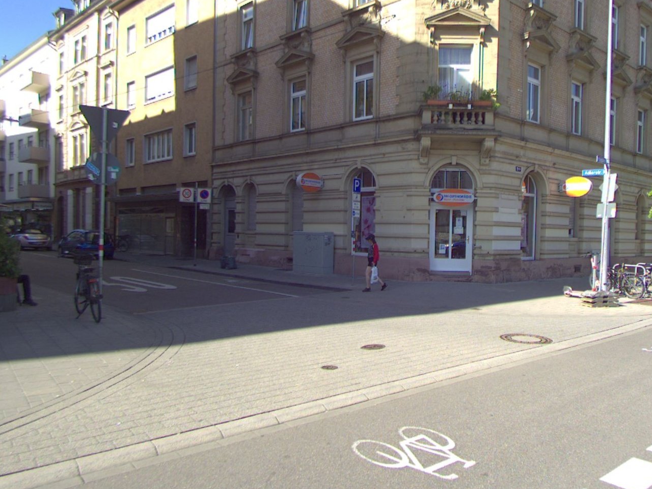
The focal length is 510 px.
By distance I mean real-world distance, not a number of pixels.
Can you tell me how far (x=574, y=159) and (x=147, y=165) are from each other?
22114mm

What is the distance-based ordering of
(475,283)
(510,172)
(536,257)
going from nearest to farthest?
1. (475,283)
2. (510,172)
3. (536,257)

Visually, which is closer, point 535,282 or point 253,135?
point 535,282

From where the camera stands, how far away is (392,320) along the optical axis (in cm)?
912

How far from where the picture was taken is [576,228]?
19.4m

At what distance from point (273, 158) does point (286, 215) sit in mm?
2355

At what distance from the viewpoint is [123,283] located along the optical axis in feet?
50.6

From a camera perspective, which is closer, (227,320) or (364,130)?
(227,320)

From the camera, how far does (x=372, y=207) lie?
18.0 meters

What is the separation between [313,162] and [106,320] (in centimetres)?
1161

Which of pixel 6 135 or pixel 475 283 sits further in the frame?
pixel 6 135

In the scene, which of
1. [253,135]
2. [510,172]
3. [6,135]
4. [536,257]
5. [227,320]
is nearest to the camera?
[227,320]

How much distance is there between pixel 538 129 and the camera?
1700 cm

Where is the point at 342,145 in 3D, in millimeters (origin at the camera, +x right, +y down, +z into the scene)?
(604, -3400, 18064)

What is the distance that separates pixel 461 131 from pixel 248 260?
11.2 meters

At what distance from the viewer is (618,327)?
846cm

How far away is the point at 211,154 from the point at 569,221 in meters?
16.2

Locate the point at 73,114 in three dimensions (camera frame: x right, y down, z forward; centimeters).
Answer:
(-1738, -867, 3643)

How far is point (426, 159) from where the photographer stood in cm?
1583

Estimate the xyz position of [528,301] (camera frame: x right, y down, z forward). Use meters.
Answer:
(4.83, 1.31, 11.69)

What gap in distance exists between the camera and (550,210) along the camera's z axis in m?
17.5

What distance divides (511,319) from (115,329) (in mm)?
6813

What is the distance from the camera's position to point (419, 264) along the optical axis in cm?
1595
